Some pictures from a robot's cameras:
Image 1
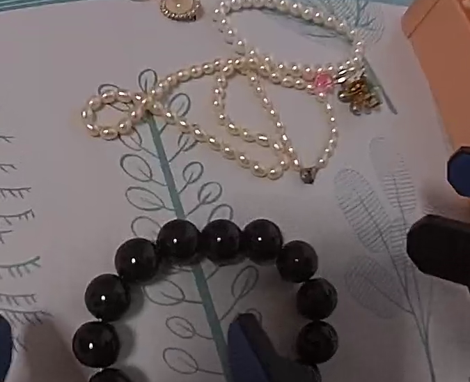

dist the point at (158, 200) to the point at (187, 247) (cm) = 2.3
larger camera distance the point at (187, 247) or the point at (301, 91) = point at (301, 91)
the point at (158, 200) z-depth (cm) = 15.6
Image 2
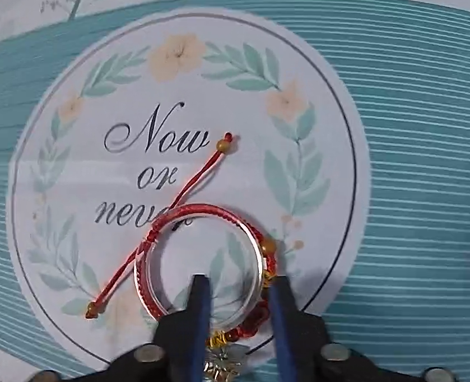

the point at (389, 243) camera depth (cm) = 13.4
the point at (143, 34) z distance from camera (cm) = 18.8
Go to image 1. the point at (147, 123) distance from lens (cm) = 16.8
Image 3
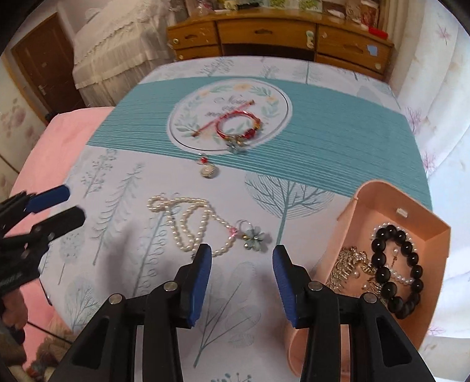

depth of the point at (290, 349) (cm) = 8.7
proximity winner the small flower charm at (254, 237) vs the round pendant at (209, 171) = small flower charm
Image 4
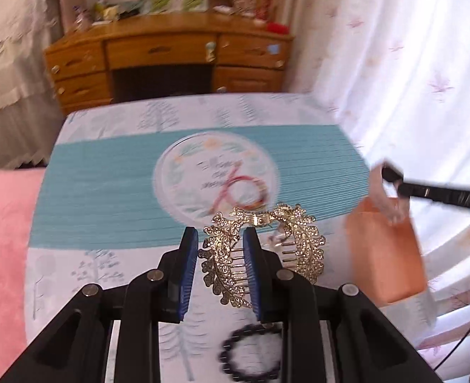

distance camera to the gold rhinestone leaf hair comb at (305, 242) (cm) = 14.0
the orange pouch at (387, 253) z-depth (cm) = 30.3
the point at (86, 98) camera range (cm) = 83.8
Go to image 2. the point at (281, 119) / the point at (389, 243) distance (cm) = 7.4
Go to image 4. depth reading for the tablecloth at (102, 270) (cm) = 23.9
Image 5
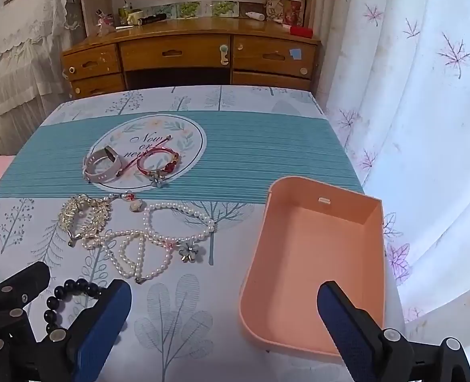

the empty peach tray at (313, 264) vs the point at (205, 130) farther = point at (205, 130)
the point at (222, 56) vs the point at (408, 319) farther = point at (222, 56)
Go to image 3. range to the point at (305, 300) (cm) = 6.8
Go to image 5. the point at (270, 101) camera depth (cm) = 50.4
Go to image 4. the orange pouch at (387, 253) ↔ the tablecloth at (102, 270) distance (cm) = 44.3
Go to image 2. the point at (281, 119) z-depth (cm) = 15.7
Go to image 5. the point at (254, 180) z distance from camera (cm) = 33.3
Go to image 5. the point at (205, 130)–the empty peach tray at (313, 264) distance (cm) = 28.1
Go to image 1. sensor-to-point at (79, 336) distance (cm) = 12.0
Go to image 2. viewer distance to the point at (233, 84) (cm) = 16.7
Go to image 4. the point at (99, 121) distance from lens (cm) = 40.0
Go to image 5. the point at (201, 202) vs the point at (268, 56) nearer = point at (201, 202)
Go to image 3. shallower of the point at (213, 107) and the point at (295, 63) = point at (213, 107)
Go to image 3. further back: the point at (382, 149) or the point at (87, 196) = point at (87, 196)
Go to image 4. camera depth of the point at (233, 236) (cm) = 13.6
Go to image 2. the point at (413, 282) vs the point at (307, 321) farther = point at (413, 282)
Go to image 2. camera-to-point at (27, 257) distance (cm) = 16.7
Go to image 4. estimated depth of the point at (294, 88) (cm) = 88.1
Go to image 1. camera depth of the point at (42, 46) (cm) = 16.7
